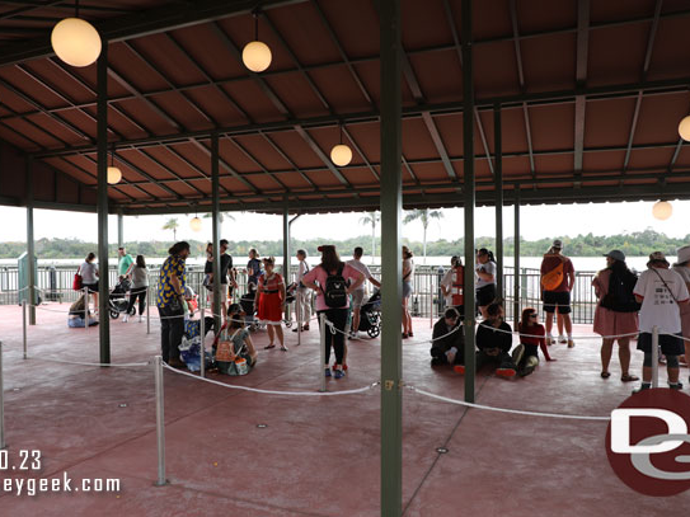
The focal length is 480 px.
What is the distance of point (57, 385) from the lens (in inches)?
259

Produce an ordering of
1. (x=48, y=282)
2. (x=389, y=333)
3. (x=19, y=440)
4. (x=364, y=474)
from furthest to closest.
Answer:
(x=48, y=282) > (x=19, y=440) > (x=364, y=474) > (x=389, y=333)

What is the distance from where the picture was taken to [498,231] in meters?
8.90

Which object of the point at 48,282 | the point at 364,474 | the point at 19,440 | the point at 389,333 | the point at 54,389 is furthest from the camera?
the point at 48,282

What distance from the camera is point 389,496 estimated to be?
10.2ft

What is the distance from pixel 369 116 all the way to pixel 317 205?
4.17 meters

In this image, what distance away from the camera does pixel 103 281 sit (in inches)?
303

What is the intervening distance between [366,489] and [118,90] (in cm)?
891

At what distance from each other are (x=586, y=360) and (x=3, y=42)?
1132 centimetres

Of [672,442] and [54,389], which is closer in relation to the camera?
[672,442]

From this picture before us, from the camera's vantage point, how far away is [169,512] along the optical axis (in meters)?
3.30

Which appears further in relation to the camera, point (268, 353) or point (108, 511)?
point (268, 353)

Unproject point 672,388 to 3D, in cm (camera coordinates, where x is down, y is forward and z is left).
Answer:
(167, 624, -421)

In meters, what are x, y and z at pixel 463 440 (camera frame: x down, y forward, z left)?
(1.74, 4.62, -1.13)

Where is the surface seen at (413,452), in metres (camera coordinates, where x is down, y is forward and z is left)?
(1.74, 4.31, -0.61)

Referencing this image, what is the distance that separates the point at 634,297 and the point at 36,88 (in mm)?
11479

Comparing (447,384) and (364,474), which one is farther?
(447,384)

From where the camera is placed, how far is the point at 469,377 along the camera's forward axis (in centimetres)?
581

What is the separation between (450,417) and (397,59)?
149 inches

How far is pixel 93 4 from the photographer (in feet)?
22.4

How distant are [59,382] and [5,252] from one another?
29036 mm

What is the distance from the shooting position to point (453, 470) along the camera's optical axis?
3956mm

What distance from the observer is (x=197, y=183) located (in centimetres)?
1305
